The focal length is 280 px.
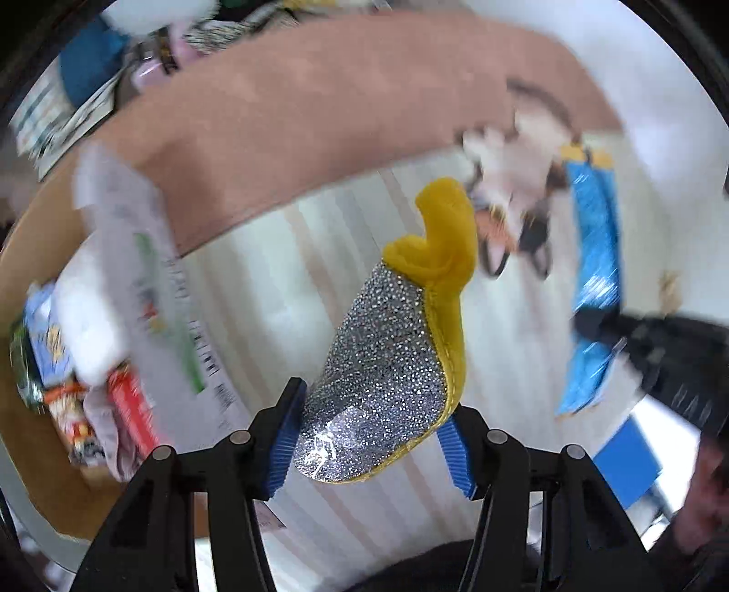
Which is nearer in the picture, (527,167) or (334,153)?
(334,153)

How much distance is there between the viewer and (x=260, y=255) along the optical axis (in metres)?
0.162

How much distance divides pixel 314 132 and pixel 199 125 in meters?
0.092

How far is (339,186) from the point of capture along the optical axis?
6.59 inches

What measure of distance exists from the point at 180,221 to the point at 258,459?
0.158m

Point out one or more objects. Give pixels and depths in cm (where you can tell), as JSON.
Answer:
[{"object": "silver-and-yellow scrub sponge", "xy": [391, 359], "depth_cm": 8.4}, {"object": "cardboard box", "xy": [32, 254]}, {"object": "striped cloth", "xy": [283, 283], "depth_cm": 16.5}, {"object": "pink blanket", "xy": [296, 122], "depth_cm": 16.0}]

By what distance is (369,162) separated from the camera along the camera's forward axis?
0.169m

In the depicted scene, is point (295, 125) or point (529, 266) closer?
point (295, 125)

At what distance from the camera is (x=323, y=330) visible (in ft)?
0.558

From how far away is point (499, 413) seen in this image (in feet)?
0.640

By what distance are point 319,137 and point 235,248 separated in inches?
3.70

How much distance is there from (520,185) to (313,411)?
0.729 ft

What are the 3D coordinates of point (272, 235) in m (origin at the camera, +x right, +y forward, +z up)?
(-0.058, 0.162, 0.046)

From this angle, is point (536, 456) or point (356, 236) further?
point (356, 236)

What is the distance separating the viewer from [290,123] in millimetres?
159

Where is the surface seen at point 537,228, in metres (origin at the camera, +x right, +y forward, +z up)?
(0.141, 0.192, 0.066)

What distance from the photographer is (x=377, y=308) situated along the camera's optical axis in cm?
8.4

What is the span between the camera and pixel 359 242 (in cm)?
17.1
